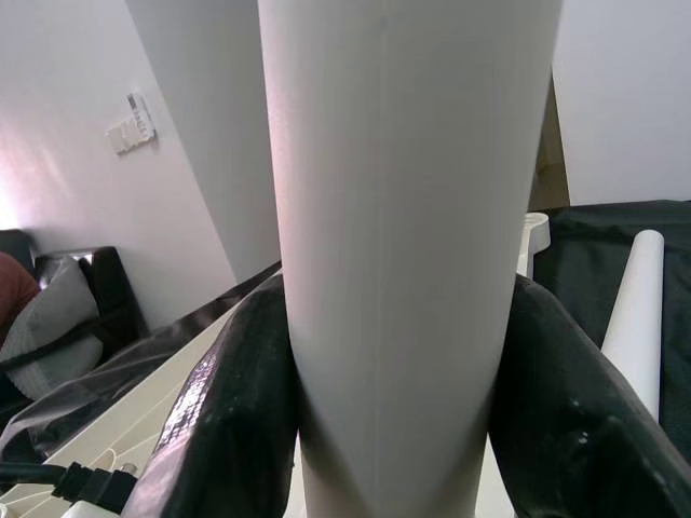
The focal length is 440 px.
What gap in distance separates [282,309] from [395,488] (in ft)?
0.108

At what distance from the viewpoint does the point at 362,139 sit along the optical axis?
53mm

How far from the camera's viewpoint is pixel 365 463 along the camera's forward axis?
0.065m

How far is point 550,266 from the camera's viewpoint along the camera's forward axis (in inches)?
19.59

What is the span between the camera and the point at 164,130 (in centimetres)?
114.7

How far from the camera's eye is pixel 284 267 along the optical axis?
6.5 centimetres

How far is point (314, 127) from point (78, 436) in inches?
15.98

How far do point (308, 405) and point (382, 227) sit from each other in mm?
32

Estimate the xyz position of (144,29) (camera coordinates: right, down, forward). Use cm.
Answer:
(-49.2, -53.9, 103.1)

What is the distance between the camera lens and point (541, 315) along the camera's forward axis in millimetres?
66

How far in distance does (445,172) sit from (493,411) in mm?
41

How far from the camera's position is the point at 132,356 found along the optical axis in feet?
1.952

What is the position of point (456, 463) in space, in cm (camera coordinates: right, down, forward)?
(1.7, 3.3, 6.8)

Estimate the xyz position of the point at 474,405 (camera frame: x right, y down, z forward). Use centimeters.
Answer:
(1.9, 2.3, 6.5)

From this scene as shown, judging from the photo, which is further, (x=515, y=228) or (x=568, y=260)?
(x=568, y=260)

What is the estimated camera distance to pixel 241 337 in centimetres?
6.4

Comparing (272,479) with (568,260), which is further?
(568,260)

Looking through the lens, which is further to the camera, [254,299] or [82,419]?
[82,419]

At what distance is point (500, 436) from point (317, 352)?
0.107 ft

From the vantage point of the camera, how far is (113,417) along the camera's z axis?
0.369m
